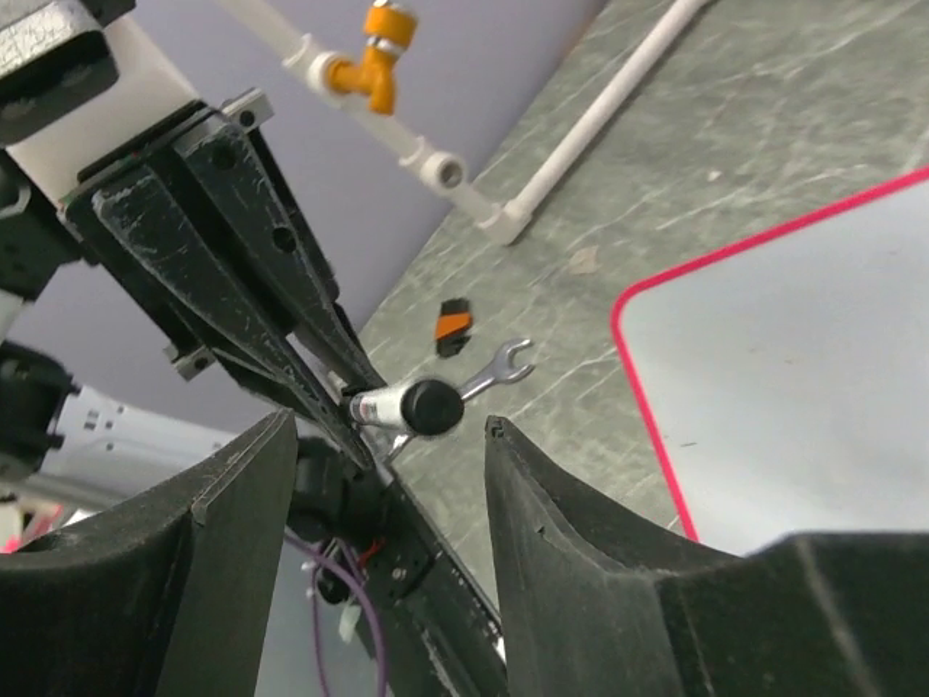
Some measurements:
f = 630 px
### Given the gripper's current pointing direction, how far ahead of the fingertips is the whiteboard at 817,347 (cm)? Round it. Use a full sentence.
The fingertips would draw level with the whiteboard at 817,347 after a forward move of 13 centimeters.

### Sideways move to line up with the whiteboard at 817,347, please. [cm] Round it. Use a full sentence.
Seen from the wrist camera, the whiteboard at 817,347 is offset from the fingertips by 22 centimeters to the right.

